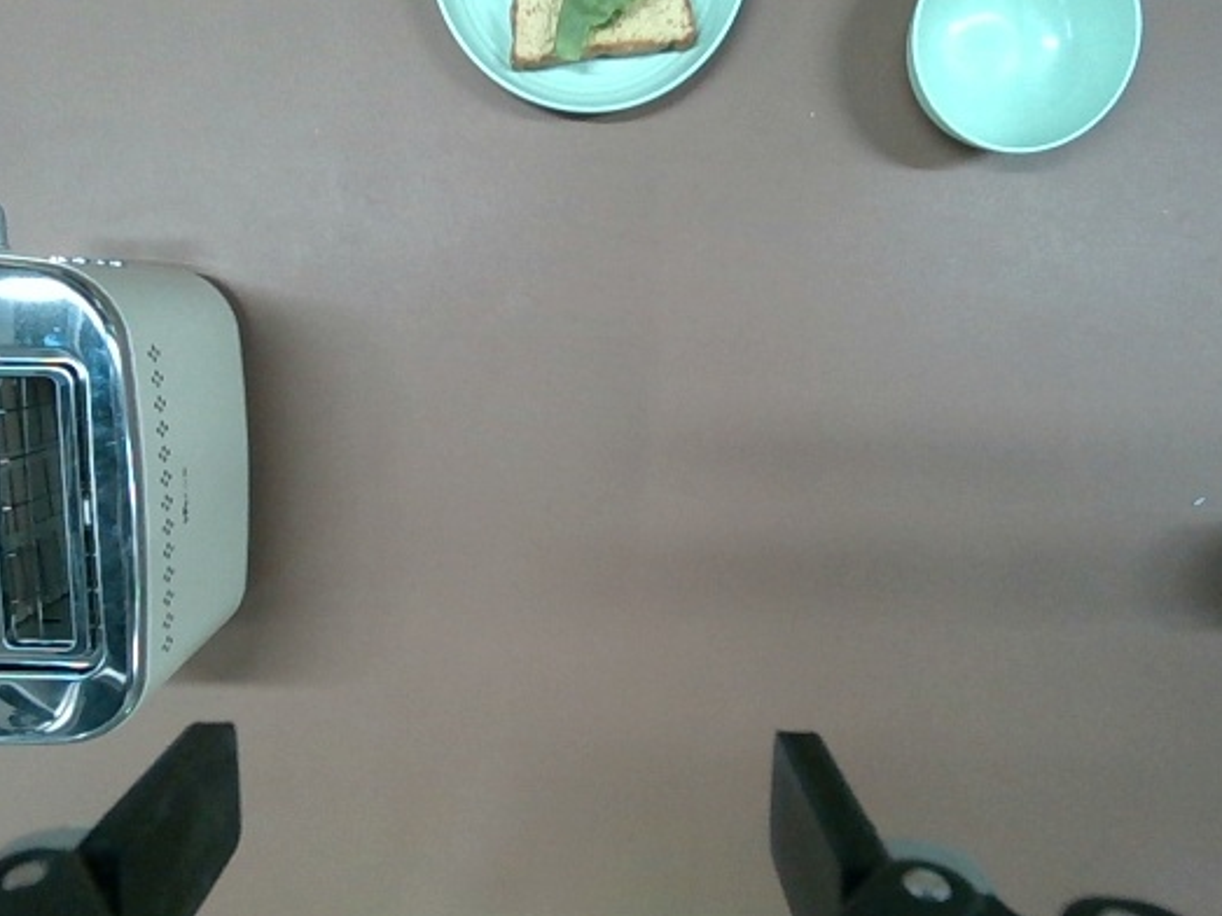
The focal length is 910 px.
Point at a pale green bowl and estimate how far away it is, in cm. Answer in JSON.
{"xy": [1026, 31], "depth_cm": 56.6}
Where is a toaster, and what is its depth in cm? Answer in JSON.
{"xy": [85, 375], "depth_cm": 43.5}
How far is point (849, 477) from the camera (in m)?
0.624
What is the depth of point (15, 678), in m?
0.465
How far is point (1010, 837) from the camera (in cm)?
66.6
